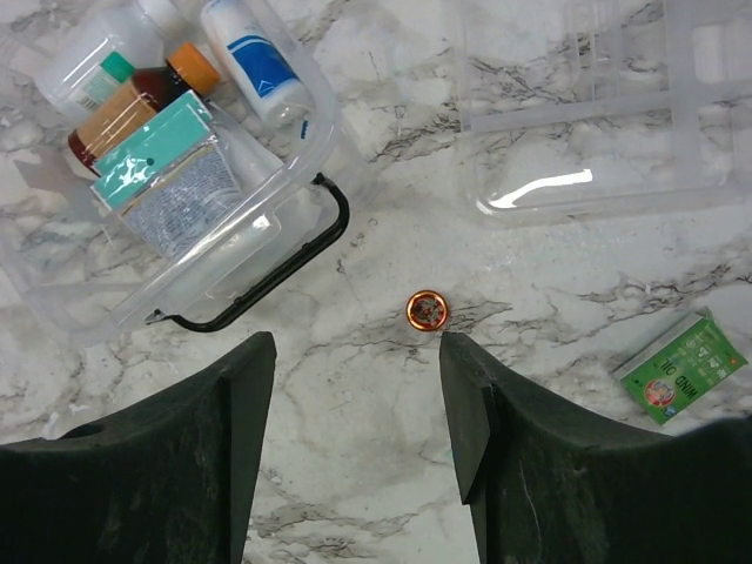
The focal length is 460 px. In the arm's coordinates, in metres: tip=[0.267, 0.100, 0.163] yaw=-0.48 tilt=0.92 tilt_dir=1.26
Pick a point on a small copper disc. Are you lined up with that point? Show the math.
Small copper disc: pixel (427, 311)
Spot straight below the gripper: (413, 318)
Gap right in the picture ≈ 0.008 m
Gap up in the picture ≈ 0.004 m
Picture right, in the arm's axes = (cos(yaw), sin(yaw)) = (cos(-0.48), sin(-0.48)) = (0.887, -0.462)
Picture up, in the arm's axes = (-sin(yaw), cos(yaw)) = (0.462, 0.887)
Move = gap right · picture right + gap up · picture up = 0.008 · (0.887, -0.462) + 0.004 · (0.462, 0.887) = (0.009, 0.000) m
New position = tip + move = (0.267, 0.100) + (0.009, 0.000) = (0.276, 0.100) m
Distance to move = √(0.009² + 0.000²) = 0.009 m
Lined up (within 0.02 m)? 0.009 < 0.02, so yes
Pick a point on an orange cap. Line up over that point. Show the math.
Orange cap: pixel (189, 64)
Spot straight below the gripper: (413, 318)
Gap right in the picture ≈ -0.131 m
Gap up in the picture ≈ 0.156 m
Picture right, in the arm's axes = (cos(yaw), sin(yaw)) = (cos(-0.48), sin(-0.48)) = (0.887, -0.462)
Picture up, in the arm's axes = (-sin(yaw), cos(yaw)) = (0.462, 0.887)
Move = gap right · picture right + gap up · picture up = -0.131 · (0.887, -0.462) + 0.156 · (0.462, 0.887) = (-0.044, 0.199) m
New position = tip + move = (0.267, 0.100) + (-0.044, 0.199) = (0.223, 0.299) m
Distance to move = √((-0.044)² + 0.199²) = 0.204 m
Lined up before moving (within 0.02 m)? 0.204 ≥ 0.02, so no
